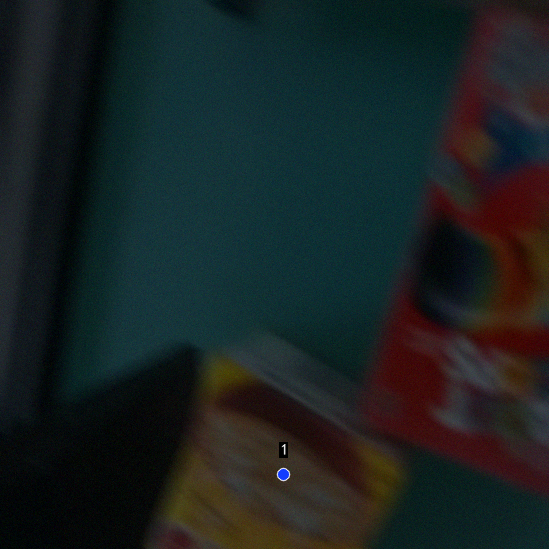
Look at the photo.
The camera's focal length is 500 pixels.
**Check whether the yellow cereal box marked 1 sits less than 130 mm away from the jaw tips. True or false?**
True.

